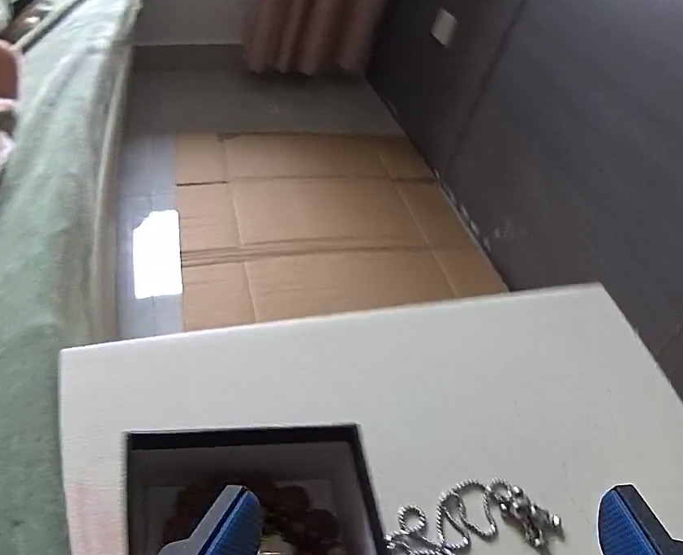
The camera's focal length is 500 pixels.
Of the surface at (246, 354) and the open black box @ (341, 464), which one is farther from the camera? surface at (246, 354)
I wonder if the surface at (485, 122) is further away from the camera than the surface at (531, 373). yes
At which pixel can you see the green sheet, and how far away, in mm? (16, 294), 288 millimetres
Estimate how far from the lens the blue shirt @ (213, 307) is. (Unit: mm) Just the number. no blue shirt visible
